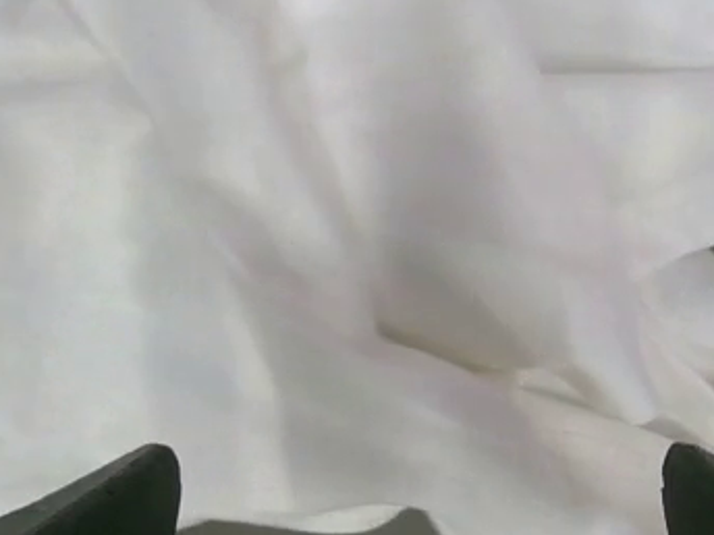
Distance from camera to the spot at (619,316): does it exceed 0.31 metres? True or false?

False

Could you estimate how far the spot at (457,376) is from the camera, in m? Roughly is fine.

Approximately 0.19 metres

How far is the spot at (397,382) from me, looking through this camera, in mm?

Approximately 184 millimetres

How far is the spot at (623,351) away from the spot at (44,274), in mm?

Approximately 142 millimetres

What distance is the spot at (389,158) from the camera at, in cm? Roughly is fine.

Approximately 19 centimetres

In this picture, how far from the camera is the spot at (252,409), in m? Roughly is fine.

Approximately 0.20 metres

